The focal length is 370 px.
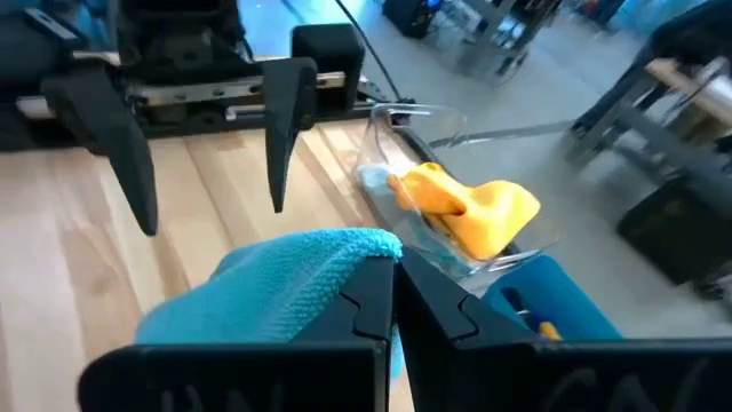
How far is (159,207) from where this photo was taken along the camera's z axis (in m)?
0.398

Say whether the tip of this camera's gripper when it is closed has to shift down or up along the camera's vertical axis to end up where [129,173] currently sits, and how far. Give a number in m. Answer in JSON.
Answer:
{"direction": "up", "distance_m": 0.032}

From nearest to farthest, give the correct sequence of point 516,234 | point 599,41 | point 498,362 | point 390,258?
point 498,362
point 390,258
point 516,234
point 599,41

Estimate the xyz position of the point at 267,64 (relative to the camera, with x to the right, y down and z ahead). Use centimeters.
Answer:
(-5.0, -7.2, 19.1)

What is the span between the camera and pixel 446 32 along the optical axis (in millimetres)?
3510

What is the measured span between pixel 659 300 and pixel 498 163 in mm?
1200

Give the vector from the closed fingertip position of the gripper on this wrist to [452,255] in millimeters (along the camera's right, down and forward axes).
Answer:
(86, 39, 302)

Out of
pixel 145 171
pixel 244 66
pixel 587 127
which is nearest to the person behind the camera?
pixel 145 171

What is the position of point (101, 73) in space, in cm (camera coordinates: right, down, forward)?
(-12.3, -6.1, 17.2)

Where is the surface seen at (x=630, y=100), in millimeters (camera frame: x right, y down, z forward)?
(1849, -716, 2557)

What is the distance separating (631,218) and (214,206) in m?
2.708

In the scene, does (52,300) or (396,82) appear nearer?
(52,300)

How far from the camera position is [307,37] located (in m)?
0.203

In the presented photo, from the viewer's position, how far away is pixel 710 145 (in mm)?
2554

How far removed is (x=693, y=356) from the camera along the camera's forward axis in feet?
0.116

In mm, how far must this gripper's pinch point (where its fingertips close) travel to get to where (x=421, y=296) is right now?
34

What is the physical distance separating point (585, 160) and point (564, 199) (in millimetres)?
760

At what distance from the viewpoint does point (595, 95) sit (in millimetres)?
4064

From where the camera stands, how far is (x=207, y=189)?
1.434 ft

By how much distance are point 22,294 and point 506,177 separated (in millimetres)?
2394

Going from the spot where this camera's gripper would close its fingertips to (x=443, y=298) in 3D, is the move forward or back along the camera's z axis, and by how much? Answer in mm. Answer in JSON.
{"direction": "back", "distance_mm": 37}

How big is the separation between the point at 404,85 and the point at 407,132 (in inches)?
86.64

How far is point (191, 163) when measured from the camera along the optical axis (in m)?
0.455

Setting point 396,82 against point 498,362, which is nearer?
point 498,362

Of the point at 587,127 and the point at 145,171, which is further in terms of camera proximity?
the point at 587,127

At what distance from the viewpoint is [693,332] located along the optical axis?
2.031 m

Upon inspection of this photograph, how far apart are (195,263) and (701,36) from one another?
10.039ft
